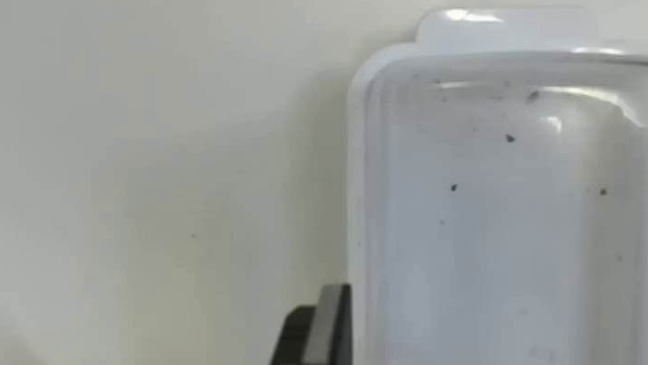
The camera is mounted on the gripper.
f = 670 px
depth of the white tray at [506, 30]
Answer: 21.2 centimetres.
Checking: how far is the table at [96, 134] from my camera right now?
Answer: 25.8 centimetres.
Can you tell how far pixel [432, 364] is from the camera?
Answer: 22.9 centimetres.
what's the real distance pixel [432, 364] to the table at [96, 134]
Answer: 14.7 centimetres.
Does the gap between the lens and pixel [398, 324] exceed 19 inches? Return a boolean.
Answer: False
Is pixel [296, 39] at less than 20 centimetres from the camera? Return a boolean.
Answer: False
